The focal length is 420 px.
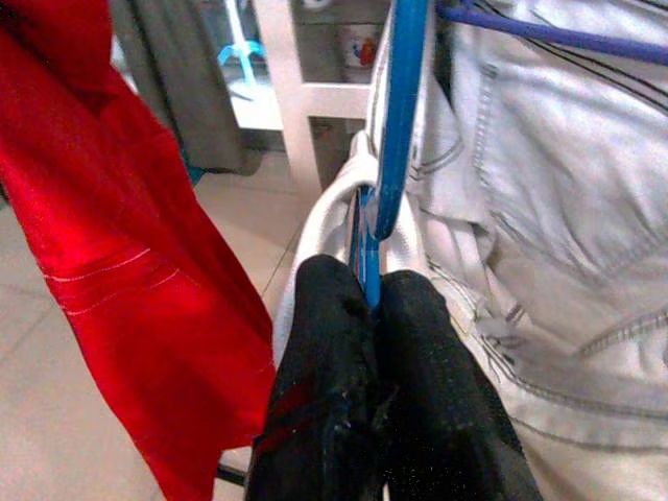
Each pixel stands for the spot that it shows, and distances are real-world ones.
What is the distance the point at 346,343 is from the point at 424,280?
0.030 metres

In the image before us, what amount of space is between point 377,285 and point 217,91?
42.83 inches

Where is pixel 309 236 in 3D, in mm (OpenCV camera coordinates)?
(-7, -3, 128)

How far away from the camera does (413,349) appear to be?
0.068 meters

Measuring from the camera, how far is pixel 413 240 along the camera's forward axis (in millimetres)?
128

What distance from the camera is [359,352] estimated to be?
64 mm

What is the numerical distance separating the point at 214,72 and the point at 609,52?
98.9cm

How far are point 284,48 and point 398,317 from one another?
0.693 m

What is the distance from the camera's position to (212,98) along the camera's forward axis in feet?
3.463

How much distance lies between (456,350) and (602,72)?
207 millimetres

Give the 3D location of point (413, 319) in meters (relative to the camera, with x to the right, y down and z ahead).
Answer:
(0.014, 0.013, 0.074)

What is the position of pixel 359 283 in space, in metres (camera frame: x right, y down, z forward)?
(0.005, 0.008, 0.085)

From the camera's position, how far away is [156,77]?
103.8 centimetres

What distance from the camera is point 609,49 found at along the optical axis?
0.614 ft

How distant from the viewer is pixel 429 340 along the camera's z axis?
6.9cm

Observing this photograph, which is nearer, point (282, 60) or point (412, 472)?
point (412, 472)

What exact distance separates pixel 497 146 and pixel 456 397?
9.34 inches

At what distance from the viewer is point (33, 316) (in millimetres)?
948

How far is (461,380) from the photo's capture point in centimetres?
6.2
